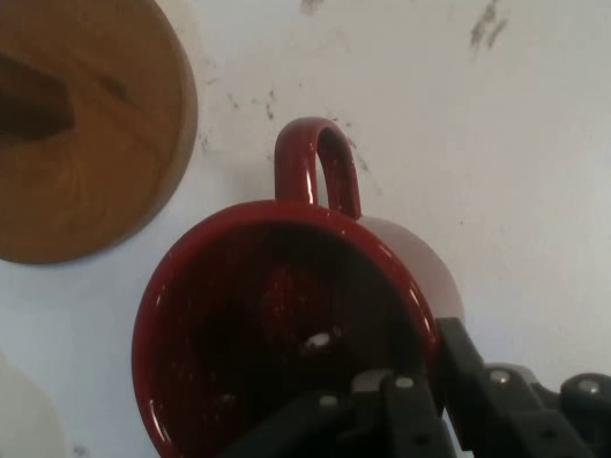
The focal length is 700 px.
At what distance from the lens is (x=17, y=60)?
34.2cm

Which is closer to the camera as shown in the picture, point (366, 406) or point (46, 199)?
point (366, 406)

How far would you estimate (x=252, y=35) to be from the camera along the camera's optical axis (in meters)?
0.328

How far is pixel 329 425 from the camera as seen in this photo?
0.127 m

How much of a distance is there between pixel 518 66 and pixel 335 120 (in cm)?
8.1

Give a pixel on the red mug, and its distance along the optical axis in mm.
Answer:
(276, 324), 235 mm

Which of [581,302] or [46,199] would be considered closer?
[581,302]

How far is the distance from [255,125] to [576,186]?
0.142 m

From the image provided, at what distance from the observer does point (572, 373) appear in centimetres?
28.4

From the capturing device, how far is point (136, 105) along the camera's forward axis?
0.327 m

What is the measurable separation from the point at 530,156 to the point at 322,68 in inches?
3.91

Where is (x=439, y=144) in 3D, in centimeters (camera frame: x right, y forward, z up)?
(5.8, 30.5, 3.7)

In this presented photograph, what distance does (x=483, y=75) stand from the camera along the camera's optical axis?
0.997ft

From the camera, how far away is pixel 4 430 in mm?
334

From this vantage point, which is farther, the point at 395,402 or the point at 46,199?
the point at 46,199

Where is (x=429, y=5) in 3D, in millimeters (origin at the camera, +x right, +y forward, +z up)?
(54, 312, 99)

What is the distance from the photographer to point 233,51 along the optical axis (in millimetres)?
330

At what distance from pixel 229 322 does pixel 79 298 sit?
13.5cm
